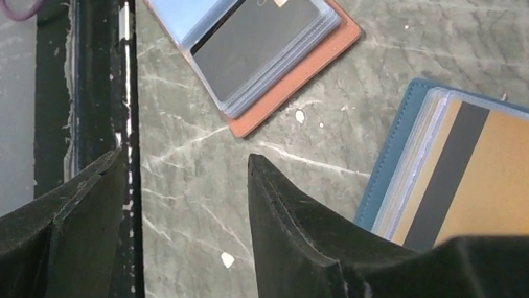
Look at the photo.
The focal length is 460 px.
Work out how far left or right the dark grey card located at x=258, y=35 is from the claw. (Unit: inches) Format: JSON Use signs: + is right. Answer: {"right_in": 1.7}
Work out how far left or right the gold card located at x=502, y=167 is from the claw. (Unit: inches) Format: JSON Positive means right. Answer: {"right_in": 5.9}
Going 0.6 inches along the direction the fingers point: short of the gold card located at x=502, y=167 still? Format: JSON Answer: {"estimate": true}
If the end effector travels 3 inches straight along where it's pointed, does it stop short of the dark grey card located at x=258, y=35? Format: JSON Answer: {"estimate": true}
